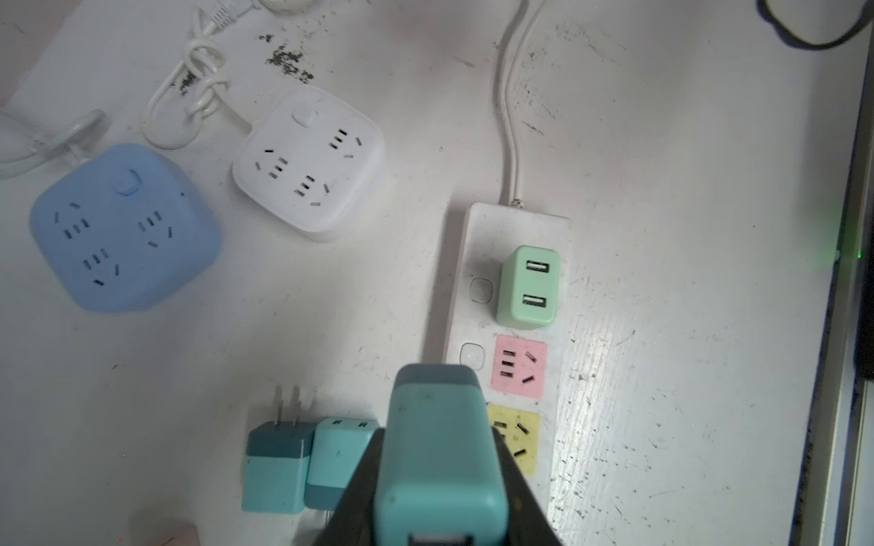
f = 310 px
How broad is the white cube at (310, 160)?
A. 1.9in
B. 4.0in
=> B.
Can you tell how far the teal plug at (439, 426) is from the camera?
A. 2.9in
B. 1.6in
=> A.
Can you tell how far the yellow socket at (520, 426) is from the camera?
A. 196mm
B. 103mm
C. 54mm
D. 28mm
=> A.
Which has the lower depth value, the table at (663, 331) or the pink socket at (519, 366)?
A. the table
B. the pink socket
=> B.
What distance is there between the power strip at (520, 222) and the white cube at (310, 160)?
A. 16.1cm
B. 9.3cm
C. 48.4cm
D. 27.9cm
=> A.
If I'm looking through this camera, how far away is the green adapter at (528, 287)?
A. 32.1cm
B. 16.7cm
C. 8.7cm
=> B.
